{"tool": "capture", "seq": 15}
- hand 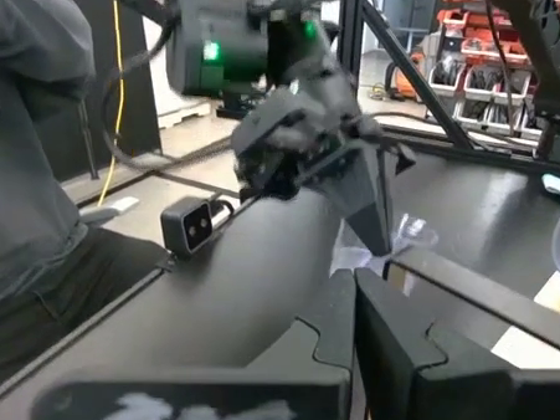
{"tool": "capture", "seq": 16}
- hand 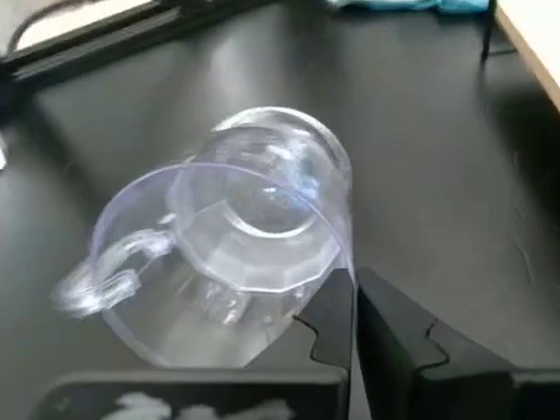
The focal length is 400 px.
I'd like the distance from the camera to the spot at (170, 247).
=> 0.15 m.
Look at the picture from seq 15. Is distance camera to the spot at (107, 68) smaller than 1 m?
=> No.
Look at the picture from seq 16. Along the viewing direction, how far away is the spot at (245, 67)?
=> 0.38 m.
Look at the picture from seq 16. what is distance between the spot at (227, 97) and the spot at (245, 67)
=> 0.04 m.
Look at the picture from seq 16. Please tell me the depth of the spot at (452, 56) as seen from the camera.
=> 0.33 m.
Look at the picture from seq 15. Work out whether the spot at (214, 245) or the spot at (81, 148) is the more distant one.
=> The spot at (81, 148).
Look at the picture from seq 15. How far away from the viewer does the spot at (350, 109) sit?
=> 0.30 m.
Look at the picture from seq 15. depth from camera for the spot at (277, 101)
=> 0.24 m.
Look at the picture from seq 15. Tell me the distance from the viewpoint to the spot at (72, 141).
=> 2.23 m.
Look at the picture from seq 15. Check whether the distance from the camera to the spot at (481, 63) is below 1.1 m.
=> No.
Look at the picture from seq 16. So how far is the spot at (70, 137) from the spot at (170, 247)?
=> 0.28 m.
